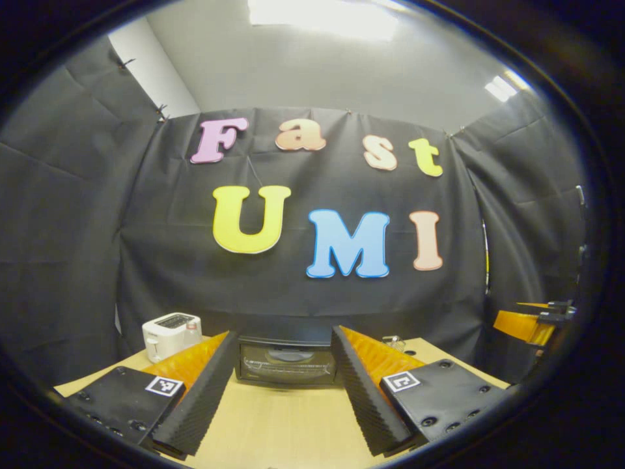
### Give the pixel coordinates of a white plastic toaster.
(x=171, y=334)

